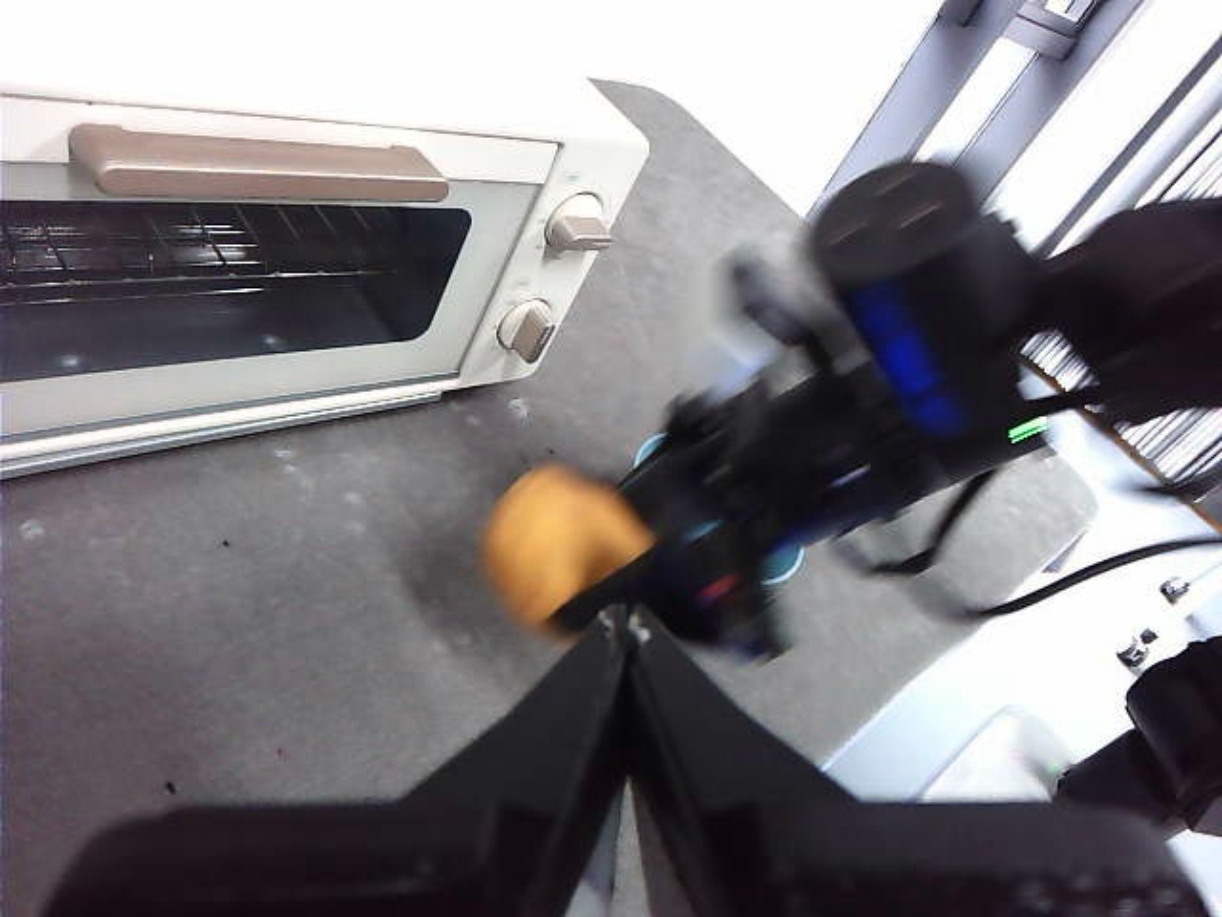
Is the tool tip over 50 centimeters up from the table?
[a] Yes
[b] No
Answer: b
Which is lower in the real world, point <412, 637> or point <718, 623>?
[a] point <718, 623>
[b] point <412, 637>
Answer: b
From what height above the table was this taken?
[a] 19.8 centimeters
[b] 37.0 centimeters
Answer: b
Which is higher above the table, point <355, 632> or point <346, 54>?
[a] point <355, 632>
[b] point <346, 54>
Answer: b
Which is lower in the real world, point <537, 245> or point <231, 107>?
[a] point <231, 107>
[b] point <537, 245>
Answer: b
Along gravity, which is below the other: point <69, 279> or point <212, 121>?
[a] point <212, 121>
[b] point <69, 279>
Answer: b
